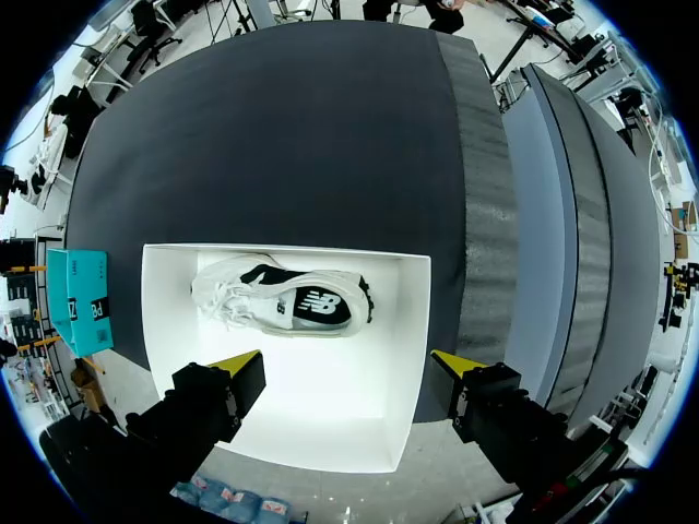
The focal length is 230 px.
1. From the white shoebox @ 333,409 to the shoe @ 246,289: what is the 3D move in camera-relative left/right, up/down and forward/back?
11.1 cm left, 23.1 cm up, 7.7 cm back.
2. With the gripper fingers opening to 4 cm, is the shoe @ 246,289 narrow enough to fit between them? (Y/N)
N.
